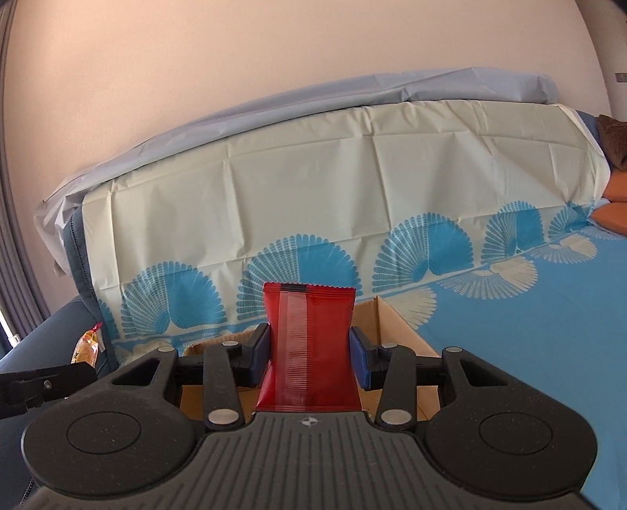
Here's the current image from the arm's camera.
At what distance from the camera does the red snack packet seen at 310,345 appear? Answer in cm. 13.6
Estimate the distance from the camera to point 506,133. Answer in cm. 62.5
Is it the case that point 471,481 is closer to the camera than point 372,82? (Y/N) Y
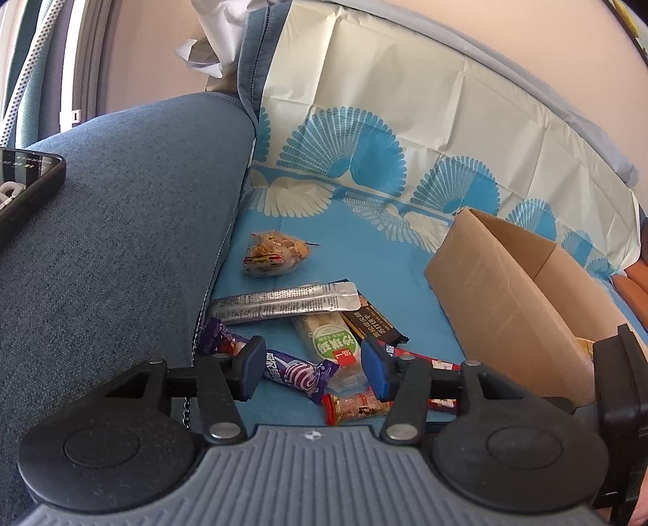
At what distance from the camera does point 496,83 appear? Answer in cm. 53.2
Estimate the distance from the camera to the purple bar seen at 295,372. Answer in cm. 23.4
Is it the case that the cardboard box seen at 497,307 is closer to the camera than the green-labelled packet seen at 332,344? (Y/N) N
